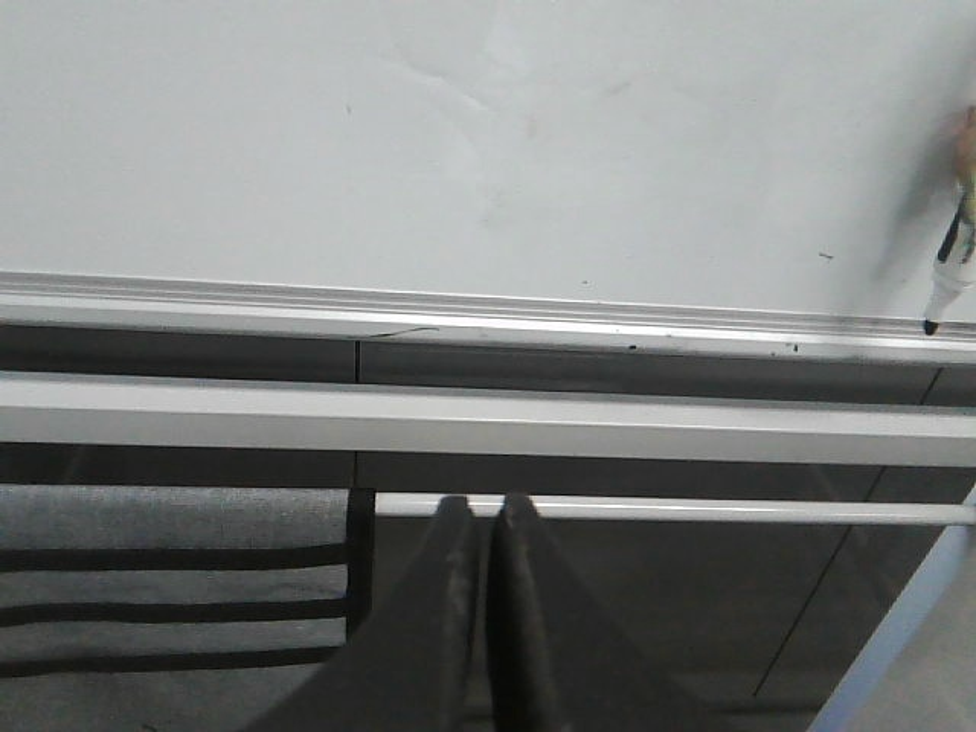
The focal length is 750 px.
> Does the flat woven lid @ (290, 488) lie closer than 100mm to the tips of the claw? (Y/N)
can't see any flat woven lid
